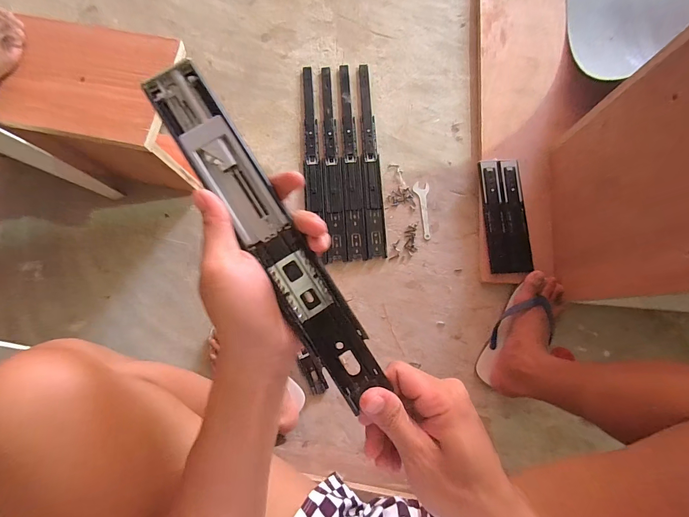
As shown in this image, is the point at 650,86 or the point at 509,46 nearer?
the point at 650,86

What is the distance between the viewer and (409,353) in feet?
2.289

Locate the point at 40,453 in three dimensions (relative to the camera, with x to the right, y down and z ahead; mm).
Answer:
(-203, 130, 220)

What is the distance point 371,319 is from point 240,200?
507 millimetres

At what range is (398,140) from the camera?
31.35 inches

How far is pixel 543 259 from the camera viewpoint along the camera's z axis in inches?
28.37

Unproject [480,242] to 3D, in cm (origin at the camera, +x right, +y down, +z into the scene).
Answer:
(30.5, -3.6, 73.9)

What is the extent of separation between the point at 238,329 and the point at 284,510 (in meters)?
0.265

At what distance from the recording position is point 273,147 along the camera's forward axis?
797 mm

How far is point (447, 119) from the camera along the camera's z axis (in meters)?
0.808

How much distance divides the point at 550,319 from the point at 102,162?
38.42 inches

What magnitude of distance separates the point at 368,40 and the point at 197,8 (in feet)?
1.539

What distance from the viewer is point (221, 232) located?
228mm

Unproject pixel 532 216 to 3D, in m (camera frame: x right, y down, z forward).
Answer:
(0.431, -0.098, 0.755)

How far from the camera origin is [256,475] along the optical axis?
0.244 metres

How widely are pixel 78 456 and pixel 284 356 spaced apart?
0.159m

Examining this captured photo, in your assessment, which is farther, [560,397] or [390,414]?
[560,397]

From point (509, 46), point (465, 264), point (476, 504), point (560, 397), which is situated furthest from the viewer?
point (509, 46)

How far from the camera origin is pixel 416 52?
844 millimetres

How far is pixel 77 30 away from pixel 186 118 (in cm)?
53.7

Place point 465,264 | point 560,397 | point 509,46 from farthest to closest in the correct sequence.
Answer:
point 509,46
point 465,264
point 560,397

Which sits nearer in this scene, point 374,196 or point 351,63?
point 374,196

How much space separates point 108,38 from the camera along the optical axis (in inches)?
22.25
